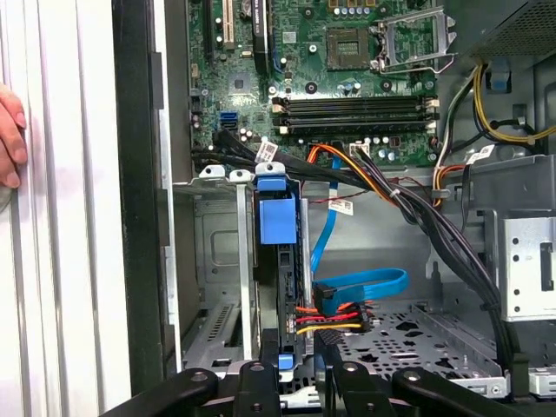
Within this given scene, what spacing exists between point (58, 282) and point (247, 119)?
264 mm

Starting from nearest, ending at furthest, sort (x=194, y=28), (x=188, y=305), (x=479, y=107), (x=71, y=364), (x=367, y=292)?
1. (x=367, y=292)
2. (x=188, y=305)
3. (x=479, y=107)
4. (x=194, y=28)
5. (x=71, y=364)

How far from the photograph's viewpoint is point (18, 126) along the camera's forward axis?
1.176 feet

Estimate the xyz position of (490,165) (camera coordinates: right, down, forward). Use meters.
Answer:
(0.160, -0.035, 0.255)

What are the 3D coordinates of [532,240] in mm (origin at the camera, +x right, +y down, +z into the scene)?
(151, 16, 201)

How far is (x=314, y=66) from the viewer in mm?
344

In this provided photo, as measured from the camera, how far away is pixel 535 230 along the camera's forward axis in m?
0.201

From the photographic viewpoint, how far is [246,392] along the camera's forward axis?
9.7 cm

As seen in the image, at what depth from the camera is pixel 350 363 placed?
124 mm

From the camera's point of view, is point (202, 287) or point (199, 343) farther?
point (202, 287)

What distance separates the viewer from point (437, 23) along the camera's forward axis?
12.89 inches

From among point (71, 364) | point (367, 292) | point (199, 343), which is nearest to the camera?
point (367, 292)

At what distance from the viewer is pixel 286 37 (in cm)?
34.3

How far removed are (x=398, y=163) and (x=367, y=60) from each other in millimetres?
108

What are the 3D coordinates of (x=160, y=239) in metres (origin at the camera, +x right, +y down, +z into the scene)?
(-0.064, 0.015, 0.192)

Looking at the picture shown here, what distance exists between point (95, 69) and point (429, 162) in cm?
36.1

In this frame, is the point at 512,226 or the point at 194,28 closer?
the point at 512,226

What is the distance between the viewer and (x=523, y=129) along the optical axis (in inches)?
13.92

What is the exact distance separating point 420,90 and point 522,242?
0.202 meters

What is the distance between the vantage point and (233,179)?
20.3cm

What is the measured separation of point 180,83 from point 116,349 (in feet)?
0.922

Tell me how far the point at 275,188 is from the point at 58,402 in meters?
0.356

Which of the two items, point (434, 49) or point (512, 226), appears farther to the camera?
point (434, 49)
